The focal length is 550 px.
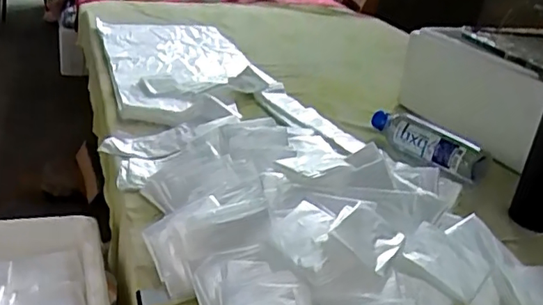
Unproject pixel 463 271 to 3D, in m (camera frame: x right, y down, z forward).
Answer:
(0.203, 0.126, 0.584)

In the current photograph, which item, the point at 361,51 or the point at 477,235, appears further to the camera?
the point at 361,51

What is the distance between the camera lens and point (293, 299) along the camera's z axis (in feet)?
1.650

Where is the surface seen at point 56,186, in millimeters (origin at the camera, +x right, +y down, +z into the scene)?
(-683, 107, 1750)

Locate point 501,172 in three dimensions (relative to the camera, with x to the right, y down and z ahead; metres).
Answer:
(0.334, 0.029, 0.798)

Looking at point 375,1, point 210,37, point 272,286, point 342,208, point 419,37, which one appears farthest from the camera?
point 375,1

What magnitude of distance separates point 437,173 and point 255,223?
0.270 metres

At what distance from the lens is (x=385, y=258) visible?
0.557 meters

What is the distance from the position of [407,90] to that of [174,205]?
1.998 ft

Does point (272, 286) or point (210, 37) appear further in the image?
point (210, 37)

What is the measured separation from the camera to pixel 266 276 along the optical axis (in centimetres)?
53.0

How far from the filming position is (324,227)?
579mm

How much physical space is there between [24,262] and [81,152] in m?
1.318

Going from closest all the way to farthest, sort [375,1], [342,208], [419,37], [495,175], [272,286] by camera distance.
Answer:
1. [272,286]
2. [342,208]
3. [495,175]
4. [419,37]
5. [375,1]

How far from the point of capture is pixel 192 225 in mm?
571

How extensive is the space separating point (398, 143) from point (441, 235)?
0.286 m

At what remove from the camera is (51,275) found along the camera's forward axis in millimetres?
703

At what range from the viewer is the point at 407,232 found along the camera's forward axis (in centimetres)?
60.4

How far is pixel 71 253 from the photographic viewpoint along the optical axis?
0.724 meters

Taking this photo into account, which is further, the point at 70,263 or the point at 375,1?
the point at 375,1

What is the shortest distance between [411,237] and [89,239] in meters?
0.405

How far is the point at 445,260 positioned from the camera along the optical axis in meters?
0.588

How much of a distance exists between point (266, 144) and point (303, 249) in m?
0.215
